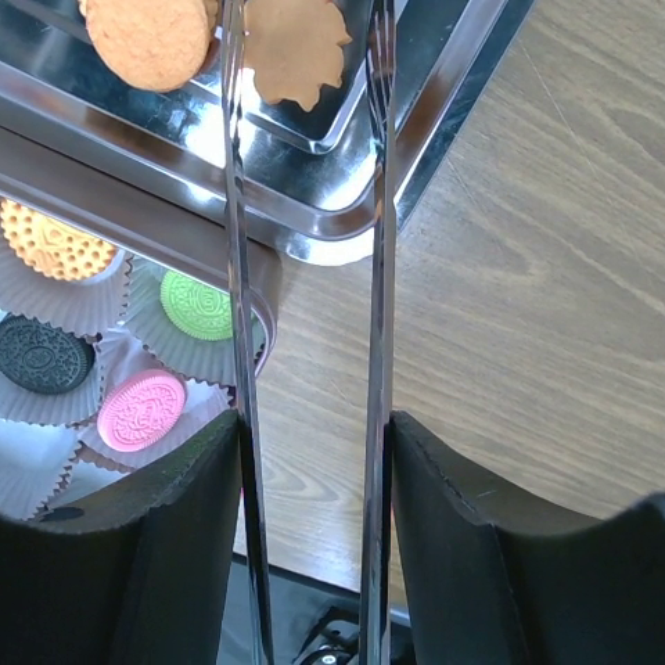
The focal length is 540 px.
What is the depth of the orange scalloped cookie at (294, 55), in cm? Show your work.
Real size ≈ 3.6 cm
Opposite edges: (244, 55), (342, 55)
Size in the image = 342 - 244 = 98 px
Depth = focal length * real size / size in the image = 540 * 3.6 / 98 = 19.8 cm
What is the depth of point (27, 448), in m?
0.298
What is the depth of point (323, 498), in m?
0.333
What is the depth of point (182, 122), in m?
0.223
